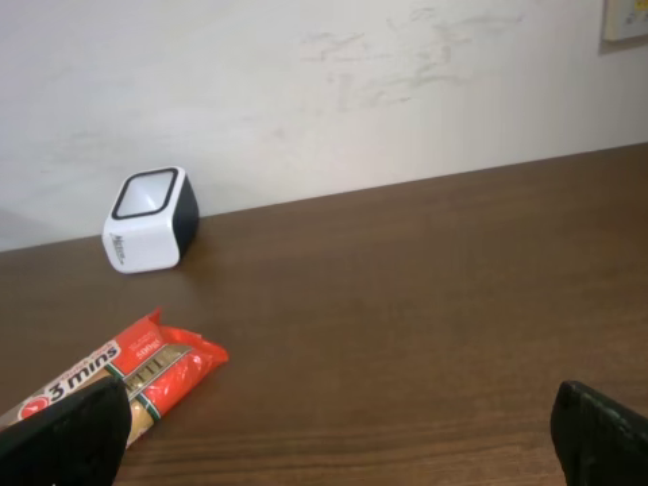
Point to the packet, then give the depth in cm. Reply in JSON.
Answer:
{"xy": [162, 358], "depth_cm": 33.6}

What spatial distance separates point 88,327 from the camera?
0.455 metres

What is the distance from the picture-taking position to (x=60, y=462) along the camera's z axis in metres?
0.075

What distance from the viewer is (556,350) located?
12.12 inches

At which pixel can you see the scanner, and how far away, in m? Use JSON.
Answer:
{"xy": [153, 220], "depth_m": 0.510}

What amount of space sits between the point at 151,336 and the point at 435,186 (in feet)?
1.323

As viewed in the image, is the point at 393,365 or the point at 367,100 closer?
the point at 393,365

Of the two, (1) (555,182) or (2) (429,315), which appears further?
(1) (555,182)

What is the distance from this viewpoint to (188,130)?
59.7cm

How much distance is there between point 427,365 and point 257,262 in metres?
0.248

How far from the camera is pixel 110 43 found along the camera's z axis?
1.787ft

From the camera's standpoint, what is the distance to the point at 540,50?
534 mm

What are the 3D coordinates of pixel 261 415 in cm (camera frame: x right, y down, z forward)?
(-4.4, 12.2, 31.1)

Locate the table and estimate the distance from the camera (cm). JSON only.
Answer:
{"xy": [397, 297], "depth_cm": 39.8}

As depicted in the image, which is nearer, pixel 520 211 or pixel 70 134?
pixel 520 211

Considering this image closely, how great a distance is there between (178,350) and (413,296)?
203 mm

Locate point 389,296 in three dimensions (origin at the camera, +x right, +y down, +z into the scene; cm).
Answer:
(6.0, 4.9, 40.0)

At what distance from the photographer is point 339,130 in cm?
59.2

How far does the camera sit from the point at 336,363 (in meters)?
0.339

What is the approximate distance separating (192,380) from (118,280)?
25.4 cm
